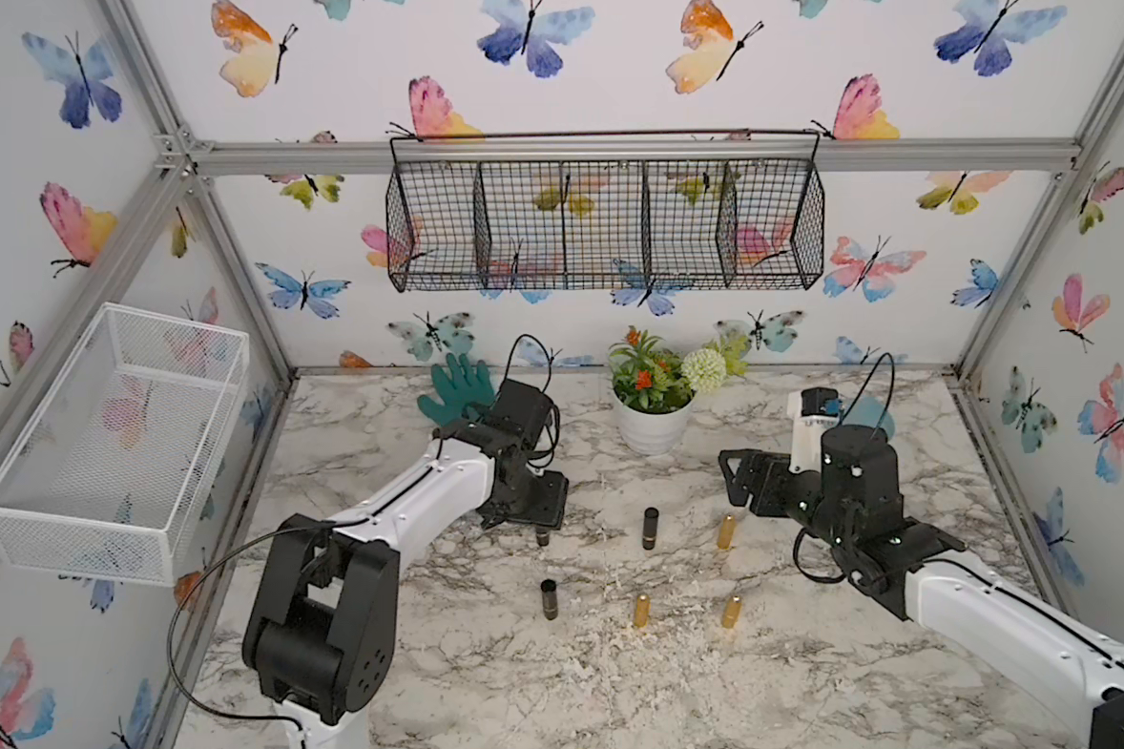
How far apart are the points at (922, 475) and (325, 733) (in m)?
0.915
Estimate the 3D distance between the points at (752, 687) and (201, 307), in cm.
92.6
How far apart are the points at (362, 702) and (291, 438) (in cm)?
73.2
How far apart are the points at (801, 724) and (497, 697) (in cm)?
36.8
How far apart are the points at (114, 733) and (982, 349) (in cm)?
136.7
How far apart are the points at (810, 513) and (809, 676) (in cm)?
28.6
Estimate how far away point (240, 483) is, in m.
1.145
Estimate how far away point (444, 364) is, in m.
1.232
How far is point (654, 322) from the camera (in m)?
1.203
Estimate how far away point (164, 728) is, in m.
0.904
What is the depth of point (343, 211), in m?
1.029
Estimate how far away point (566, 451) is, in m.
1.126
